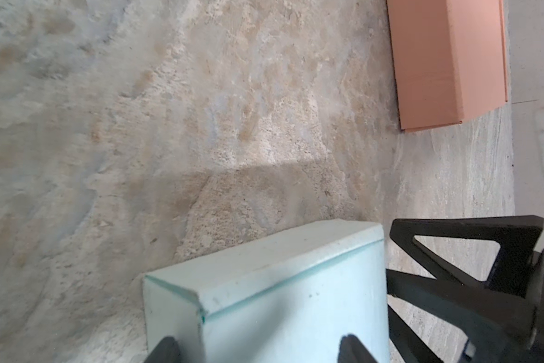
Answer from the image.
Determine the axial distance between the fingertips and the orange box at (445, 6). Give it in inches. Around 6.6in
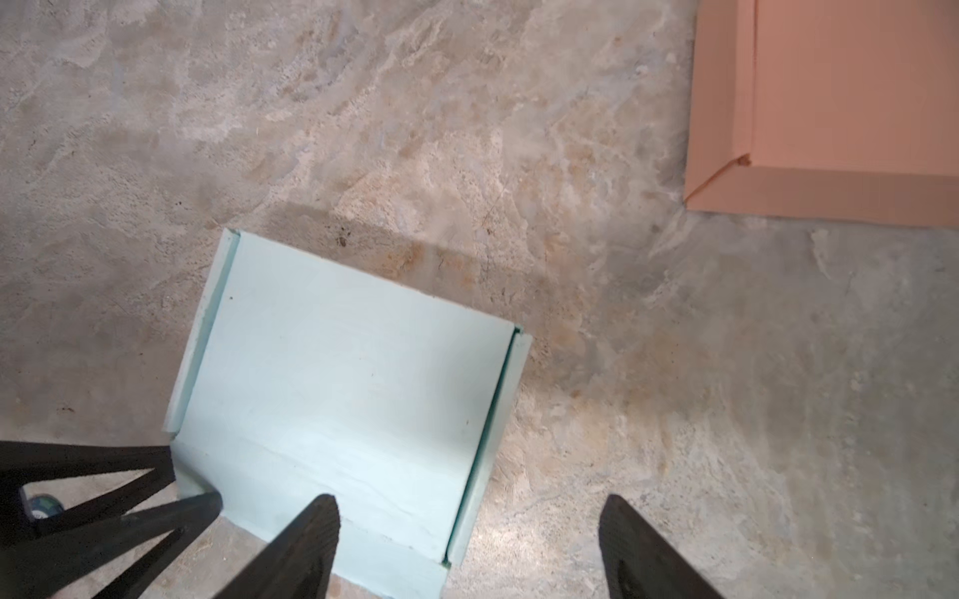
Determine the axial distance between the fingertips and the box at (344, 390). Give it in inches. Around 2.5in
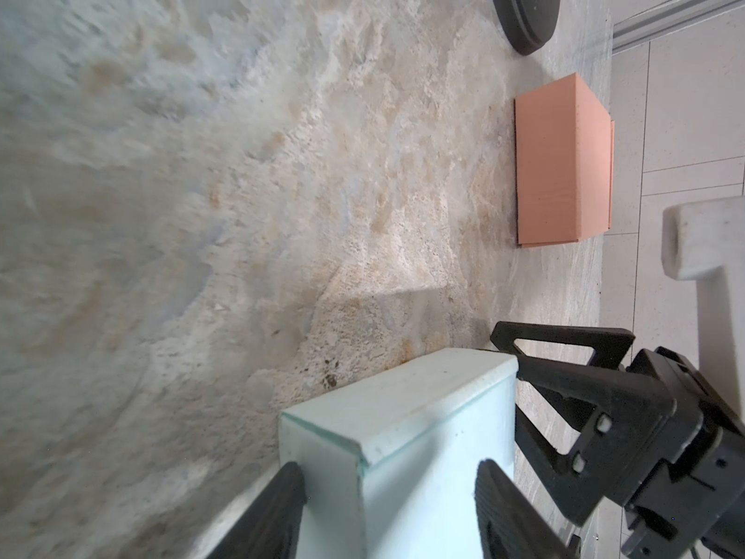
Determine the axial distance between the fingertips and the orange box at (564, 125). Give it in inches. Around 6.9in
